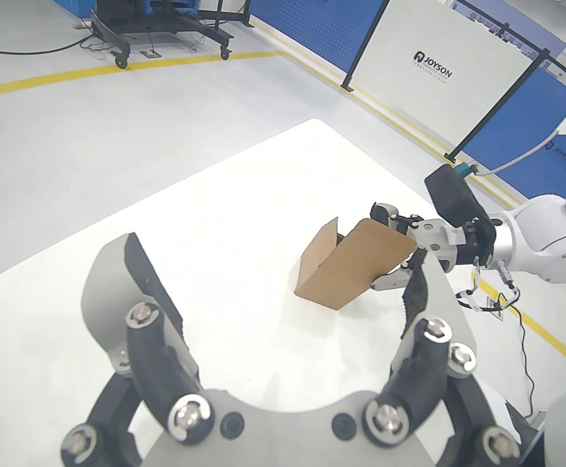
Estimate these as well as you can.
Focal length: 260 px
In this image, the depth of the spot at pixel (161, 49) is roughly two hundred eight centimetres.
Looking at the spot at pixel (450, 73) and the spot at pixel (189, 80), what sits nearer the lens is the spot at pixel (189, 80).
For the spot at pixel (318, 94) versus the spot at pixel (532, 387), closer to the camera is the spot at pixel (532, 387).
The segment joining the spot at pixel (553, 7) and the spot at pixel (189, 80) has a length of four hundred forty-three centimetres.
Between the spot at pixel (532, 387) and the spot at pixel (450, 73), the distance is two hundred seventy centimetres.
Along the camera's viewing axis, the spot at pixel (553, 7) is two hundred seventy-six centimetres out.
